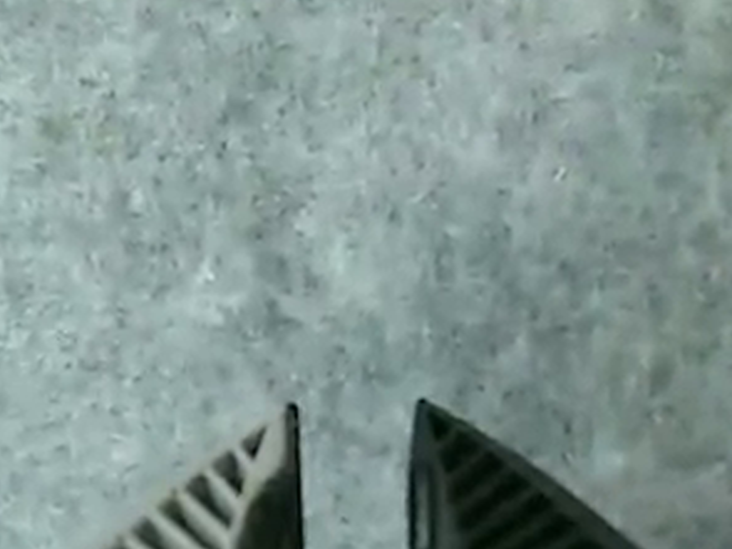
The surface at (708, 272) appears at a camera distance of 15 cm.
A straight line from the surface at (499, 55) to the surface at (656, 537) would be 7 cm long.
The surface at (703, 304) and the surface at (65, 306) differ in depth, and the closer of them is the surface at (703, 304).
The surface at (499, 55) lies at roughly 16 cm from the camera.
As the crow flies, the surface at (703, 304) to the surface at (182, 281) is 7 cm.
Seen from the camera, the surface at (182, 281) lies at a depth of 17 cm.
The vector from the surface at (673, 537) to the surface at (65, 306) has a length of 9 cm.
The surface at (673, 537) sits 15 cm from the camera.
